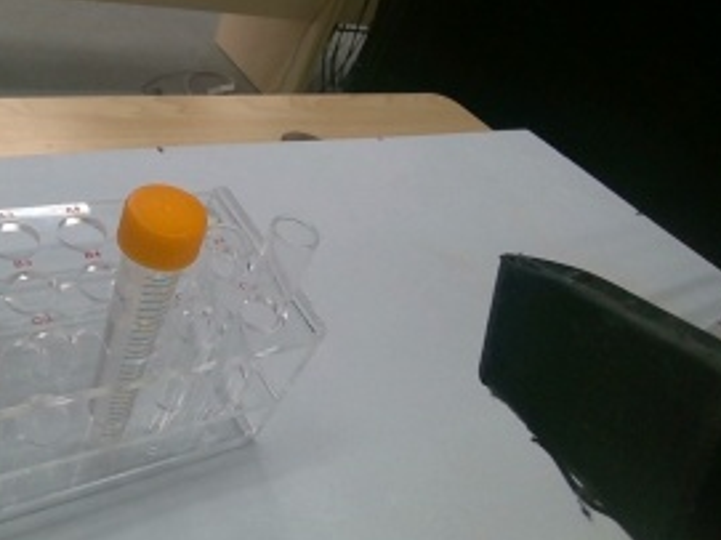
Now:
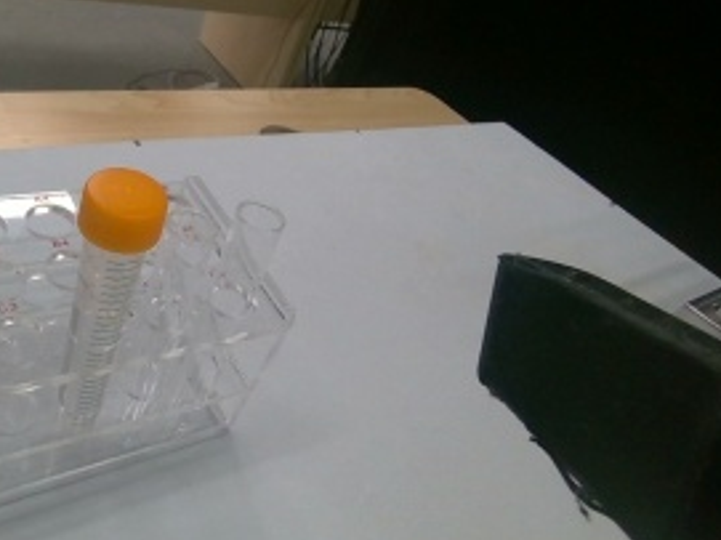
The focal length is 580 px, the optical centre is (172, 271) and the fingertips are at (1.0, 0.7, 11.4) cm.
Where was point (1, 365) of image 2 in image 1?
[32, 376]
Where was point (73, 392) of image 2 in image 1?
[103, 403]
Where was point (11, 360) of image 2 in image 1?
[42, 371]
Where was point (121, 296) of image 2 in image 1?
[157, 311]
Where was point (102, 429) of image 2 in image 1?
[130, 440]
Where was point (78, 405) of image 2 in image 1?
[108, 416]
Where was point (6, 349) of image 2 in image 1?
[36, 359]
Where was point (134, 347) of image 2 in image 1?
[165, 359]
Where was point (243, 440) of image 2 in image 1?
[269, 450]
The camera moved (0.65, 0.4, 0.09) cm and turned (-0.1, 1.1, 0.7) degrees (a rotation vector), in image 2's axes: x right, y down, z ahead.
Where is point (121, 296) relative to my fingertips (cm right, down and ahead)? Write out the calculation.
Match in image 1: (157, 311)
Lens distortion: small
Without the rotation = (157, 311) rotated by (0.1, -1.1, -0.7) degrees = (146, 310)
Shift in x = 146 - 121 = 25 px
Pixels from centre = 146 - 172 = -26 px
Depth = (focal length * move right - pixels from centre * move ahead) / shift = (580 * 0.65 - (-26) * 0.09) / 25 = (377 - (-2.34)) / 25 = 379.34 / 25 = 15.2 cm
Right of the camera = (x - centre x) * depth / focal length = (121 - 172) * 15.2 / 580 = -1.3 cm
Down from the camera = (y - centre y) * depth / focal length = (296 - 271) * 15.2 / 580 = 0.7 cm
Offset = (right, down, depth) - fingertips = (-1.3, 0.7, 15.2) - (1.0, 0.7, 11.4) = (-2.3, 0.0, 3.8) cm
Between the fingers? no
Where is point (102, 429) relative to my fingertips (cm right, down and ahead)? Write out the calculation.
Match in image 1: (130, 440)
Lens distortion: small
Without the rotation = (130, 440) rotated by (0.1, -1.1, -0.7) degrees = (121, 440)
Shift in x = 121 - 102 = 19 px
Pixels from centre = 121 - 172 = -51 px
Depth = (focal length * move right - pixels from centre * move ahead) / shift = (580 * 0.65 - (-51) * 0.09) / 19 = (377 - (-4.59)) / 19 = 381.59 / 19 = 20.1 cm
Right of the camera = (x - centre x) * depth / focal length = (102 - 172) * 20.1 / 580 = -2.4 cm
Down from the camera = (y - centre y) * depth / focal length = (429 - 271) * 20.1 / 580 = 5.5 cm
Offset = (right, down, depth) - fingertips = (-2.4, 5.5, 20.1) - (1.0, 0.7, 11.4) = (-3.4, 4.8, 8.7) cm
Between the fingers? no
